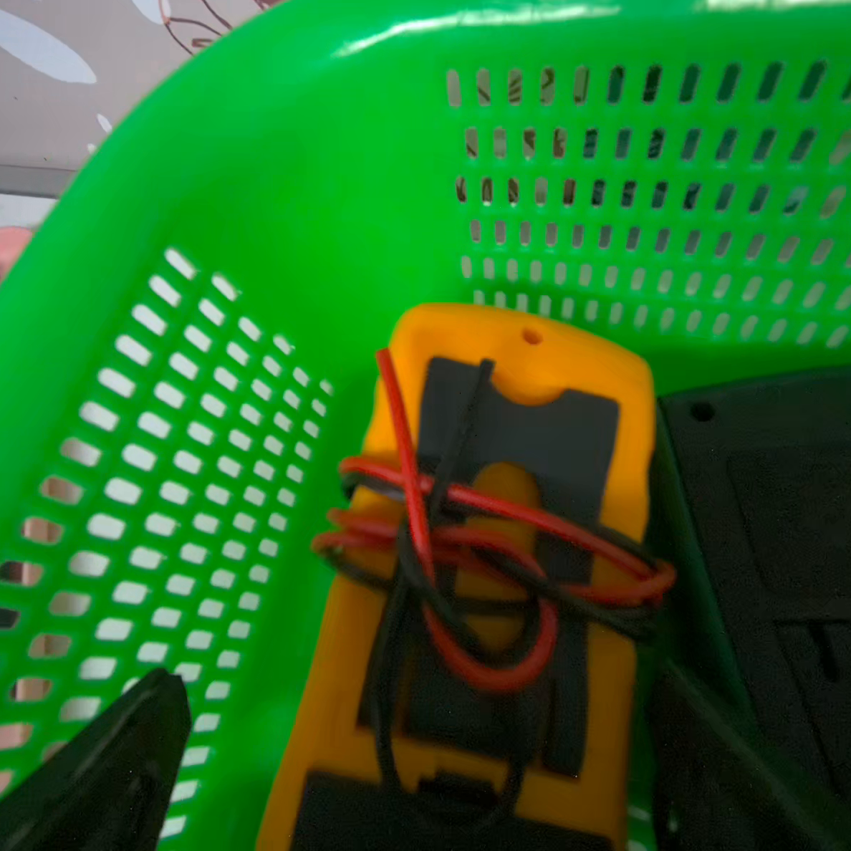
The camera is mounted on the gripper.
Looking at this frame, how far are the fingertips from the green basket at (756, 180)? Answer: 12.4 centimetres in a straight line.
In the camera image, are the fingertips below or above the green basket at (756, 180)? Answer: In the camera image, the fingertips are below the green basket at (756, 180).
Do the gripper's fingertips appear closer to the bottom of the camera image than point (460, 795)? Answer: No.
